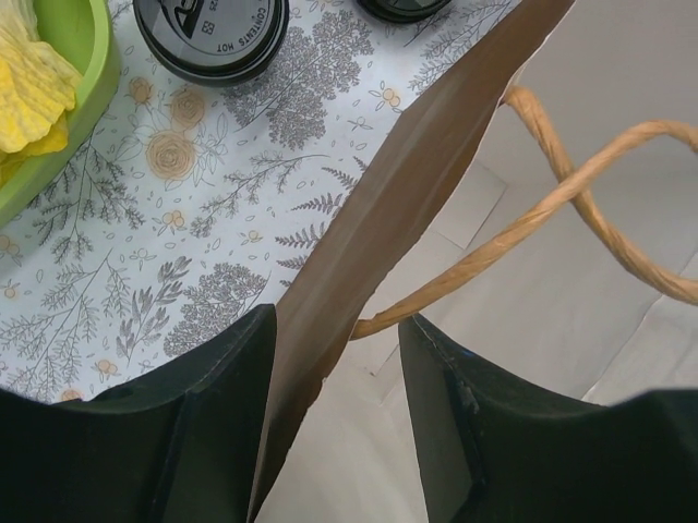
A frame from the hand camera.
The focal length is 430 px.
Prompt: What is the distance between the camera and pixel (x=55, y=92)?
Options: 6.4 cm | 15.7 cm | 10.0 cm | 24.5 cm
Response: 24.5 cm

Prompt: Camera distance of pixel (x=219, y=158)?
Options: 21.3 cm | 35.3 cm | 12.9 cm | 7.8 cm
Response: 35.3 cm

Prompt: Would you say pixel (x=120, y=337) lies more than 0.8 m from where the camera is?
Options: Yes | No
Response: No

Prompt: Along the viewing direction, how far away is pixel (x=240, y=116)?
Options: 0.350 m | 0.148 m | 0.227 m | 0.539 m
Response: 0.350 m

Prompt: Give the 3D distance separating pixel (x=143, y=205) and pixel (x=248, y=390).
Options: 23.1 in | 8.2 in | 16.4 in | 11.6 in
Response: 11.6 in

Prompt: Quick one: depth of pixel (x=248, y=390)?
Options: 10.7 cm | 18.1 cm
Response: 10.7 cm

